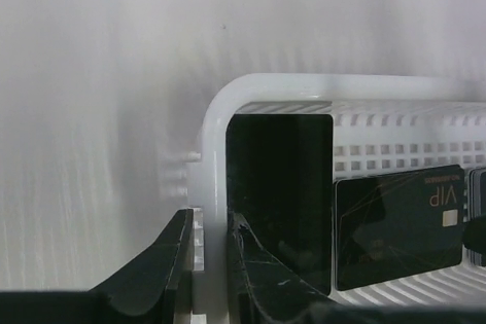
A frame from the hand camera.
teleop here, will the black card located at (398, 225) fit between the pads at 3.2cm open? No.
